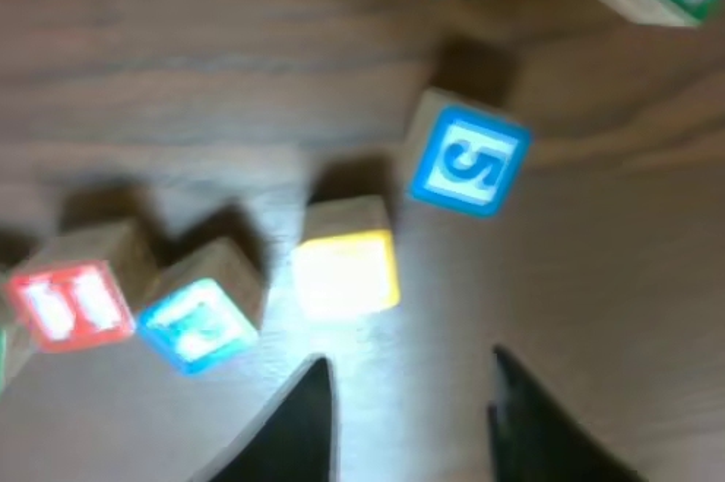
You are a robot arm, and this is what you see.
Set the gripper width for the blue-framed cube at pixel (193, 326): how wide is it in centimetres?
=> 3.1 centimetres
